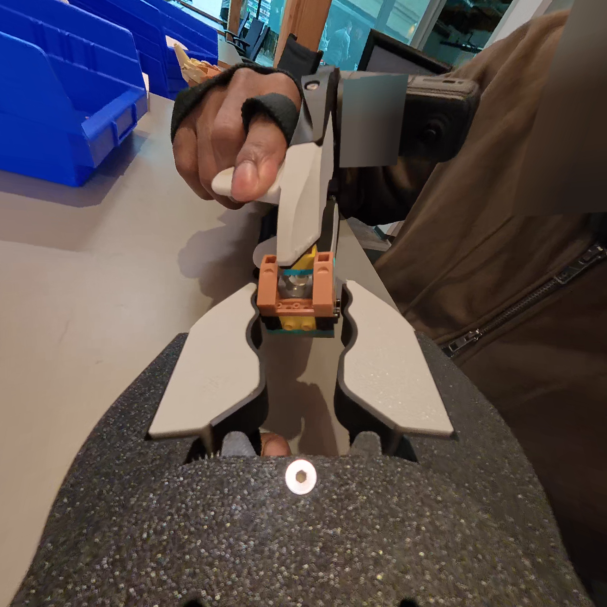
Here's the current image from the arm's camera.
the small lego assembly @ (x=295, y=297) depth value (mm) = 116
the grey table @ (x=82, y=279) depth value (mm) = 182
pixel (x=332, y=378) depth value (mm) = 203
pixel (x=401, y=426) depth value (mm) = 62
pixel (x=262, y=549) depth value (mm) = 41
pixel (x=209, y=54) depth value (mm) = 684
